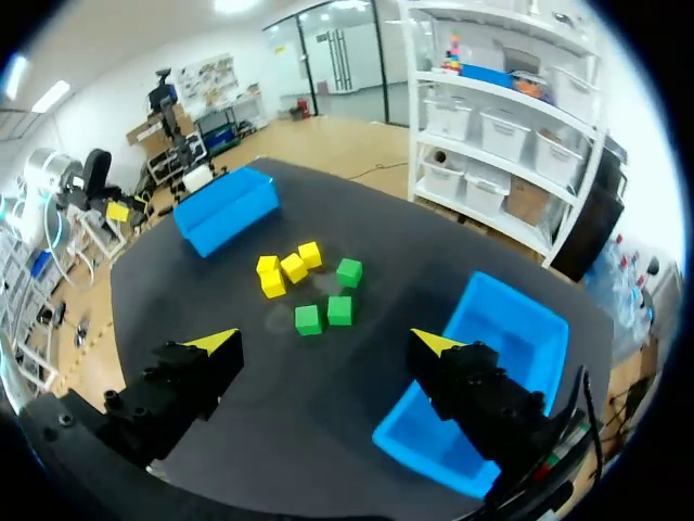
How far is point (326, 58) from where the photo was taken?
2683 millimetres

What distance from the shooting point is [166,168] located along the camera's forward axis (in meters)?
2.657

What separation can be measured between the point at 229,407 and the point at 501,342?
0.380m

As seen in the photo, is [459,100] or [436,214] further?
[459,100]

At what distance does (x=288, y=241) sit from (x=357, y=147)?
236.0 centimetres

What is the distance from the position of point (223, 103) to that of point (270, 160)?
13.564 ft

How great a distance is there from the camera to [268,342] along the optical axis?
0.299 meters

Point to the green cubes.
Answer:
[341,312]

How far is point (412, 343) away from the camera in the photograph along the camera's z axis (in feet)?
0.319

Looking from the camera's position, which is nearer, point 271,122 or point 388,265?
point 388,265

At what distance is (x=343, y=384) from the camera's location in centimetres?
24.8

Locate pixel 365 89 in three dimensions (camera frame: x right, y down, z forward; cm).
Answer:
(48.6, -247.7, 279.2)

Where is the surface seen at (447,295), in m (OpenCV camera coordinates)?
(0.170, 0.063, 0.310)

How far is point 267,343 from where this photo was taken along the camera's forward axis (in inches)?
11.71

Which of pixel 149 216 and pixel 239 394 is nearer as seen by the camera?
pixel 239 394

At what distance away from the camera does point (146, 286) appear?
0.402 m

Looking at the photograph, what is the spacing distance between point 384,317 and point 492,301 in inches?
6.02

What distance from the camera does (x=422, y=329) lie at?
11.10 inches
